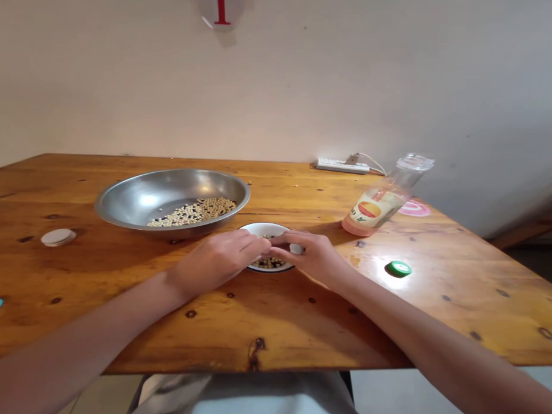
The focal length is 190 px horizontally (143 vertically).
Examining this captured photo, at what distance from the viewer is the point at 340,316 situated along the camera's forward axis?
0.802 feet

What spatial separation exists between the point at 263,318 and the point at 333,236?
225 mm

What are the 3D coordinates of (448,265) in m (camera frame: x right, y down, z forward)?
(0.285, 0.131, 0.357)

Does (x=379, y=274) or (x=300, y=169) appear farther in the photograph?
(x=300, y=169)

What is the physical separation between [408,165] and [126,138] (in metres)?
0.792

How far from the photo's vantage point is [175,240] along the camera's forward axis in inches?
11.88

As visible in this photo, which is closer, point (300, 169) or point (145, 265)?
point (145, 265)

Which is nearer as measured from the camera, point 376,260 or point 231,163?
point 376,260

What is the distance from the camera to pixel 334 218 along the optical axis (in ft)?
1.411

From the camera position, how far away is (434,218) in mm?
492

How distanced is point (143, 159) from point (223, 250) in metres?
0.621

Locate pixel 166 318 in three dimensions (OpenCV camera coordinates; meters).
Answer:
(-0.131, 0.176, 0.202)

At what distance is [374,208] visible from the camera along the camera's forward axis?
1.113 ft

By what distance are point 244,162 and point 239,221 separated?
38.7cm

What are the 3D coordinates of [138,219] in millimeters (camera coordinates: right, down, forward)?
(-252, 30, 308)

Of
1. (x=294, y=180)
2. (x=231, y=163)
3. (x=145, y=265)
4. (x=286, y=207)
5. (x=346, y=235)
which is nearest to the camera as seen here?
(x=145, y=265)

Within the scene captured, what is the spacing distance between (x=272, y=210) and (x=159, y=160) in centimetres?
47.7

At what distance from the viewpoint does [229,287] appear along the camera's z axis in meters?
0.250

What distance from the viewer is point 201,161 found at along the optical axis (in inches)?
24.69

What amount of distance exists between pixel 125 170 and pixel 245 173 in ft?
1.173

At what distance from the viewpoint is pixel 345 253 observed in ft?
1.121

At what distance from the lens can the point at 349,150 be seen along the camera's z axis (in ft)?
2.411

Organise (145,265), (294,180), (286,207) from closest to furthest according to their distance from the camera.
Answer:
(145,265), (286,207), (294,180)
